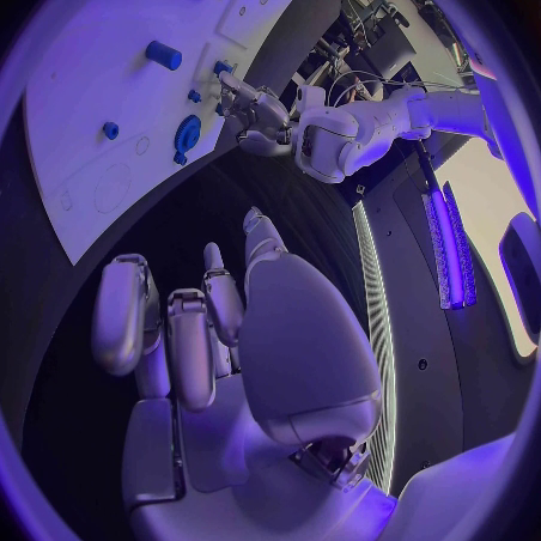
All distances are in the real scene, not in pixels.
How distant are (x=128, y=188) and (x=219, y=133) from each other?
26.7 centimetres

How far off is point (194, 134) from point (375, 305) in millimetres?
1754

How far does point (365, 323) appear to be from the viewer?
136.4 centimetres

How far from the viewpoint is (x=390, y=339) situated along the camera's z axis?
112.3 centimetres

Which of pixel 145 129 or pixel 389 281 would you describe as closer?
pixel 145 129

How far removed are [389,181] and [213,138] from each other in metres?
3.092

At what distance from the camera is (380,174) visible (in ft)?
7.930

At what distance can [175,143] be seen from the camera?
0.704 ft

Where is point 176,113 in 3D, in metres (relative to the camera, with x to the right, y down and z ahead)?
(-0.136, -0.192, 0.173)

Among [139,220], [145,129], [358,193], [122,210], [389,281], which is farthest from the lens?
[358,193]

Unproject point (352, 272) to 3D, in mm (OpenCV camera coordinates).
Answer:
(857, 10, 1572)

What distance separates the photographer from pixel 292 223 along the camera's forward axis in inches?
44.71

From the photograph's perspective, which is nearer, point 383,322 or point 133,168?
point 133,168

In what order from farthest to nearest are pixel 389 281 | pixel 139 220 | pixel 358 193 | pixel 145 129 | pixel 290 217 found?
pixel 358 193
pixel 389 281
pixel 290 217
pixel 139 220
pixel 145 129

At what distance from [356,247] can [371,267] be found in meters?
0.347

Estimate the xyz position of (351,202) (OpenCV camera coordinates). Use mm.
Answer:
(1503, -1005, 2708)

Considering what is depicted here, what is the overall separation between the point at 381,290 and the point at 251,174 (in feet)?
4.968

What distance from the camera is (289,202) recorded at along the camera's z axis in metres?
1.225

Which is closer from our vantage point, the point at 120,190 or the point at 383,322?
the point at 120,190

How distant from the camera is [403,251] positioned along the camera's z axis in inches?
56.85

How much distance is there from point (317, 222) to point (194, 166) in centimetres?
127.1

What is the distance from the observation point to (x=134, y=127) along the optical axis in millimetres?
118

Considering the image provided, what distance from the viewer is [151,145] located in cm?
16.8
